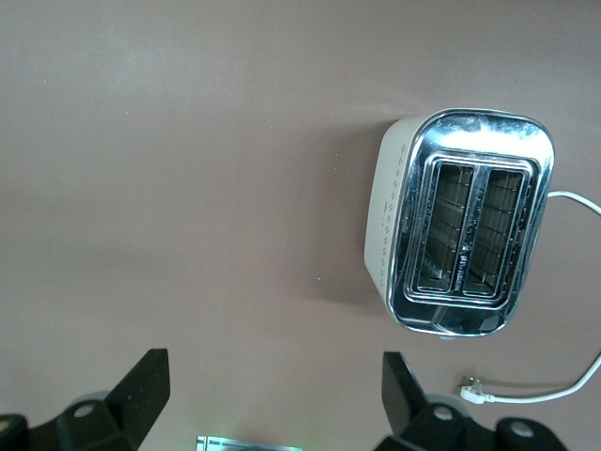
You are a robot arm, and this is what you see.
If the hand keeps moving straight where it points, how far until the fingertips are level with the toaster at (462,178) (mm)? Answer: Roughly 242mm ahead of the tips.
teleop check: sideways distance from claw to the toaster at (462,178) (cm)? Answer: That's 18.8cm right.
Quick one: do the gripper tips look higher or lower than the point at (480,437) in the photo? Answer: In the photo, the gripper tips appear higher than the point at (480,437).
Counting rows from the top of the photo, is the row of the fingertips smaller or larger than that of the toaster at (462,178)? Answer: The row number is larger for the fingertips.
